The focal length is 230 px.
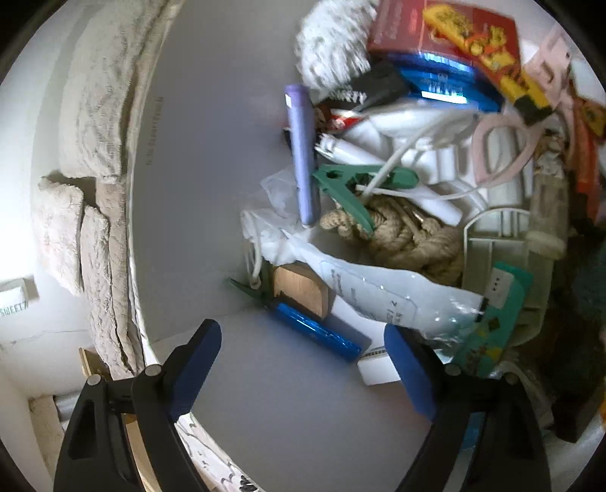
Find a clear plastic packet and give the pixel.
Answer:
(378,291)

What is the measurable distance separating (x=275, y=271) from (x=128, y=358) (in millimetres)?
863

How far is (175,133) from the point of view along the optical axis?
8.4 centimetres

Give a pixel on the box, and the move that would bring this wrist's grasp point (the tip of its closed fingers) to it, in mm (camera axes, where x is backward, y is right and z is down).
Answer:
(212, 189), offset (18, -46, -72)

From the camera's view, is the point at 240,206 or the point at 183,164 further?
the point at 240,206

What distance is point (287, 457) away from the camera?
7.9cm

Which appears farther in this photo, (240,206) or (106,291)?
(106,291)

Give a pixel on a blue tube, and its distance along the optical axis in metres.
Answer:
(316, 331), 0.153 metres

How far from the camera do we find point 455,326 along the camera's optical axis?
0.202 feet

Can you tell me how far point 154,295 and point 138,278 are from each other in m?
0.015

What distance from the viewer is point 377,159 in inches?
3.62

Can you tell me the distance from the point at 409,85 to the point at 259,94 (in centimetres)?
8.2

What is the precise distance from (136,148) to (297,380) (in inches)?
5.79

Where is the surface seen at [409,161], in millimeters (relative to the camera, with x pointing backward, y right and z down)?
(-85, 46, -42)

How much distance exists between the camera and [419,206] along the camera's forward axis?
0.301ft

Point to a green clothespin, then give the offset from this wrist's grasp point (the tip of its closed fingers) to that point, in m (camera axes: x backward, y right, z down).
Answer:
(352, 189), offset (0.034, 0.023, -0.066)

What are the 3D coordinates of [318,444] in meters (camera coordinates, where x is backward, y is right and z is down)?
(-0.088, 0.009, 0.091)

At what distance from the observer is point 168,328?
0.125 meters

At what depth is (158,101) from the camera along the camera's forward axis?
0.069 m

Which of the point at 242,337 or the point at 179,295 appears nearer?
the point at 179,295

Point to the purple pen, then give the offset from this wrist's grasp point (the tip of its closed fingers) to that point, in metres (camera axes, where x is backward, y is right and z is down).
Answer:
[300, 151], offset (0.033, 0.000, -0.084)

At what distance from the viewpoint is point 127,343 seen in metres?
0.617
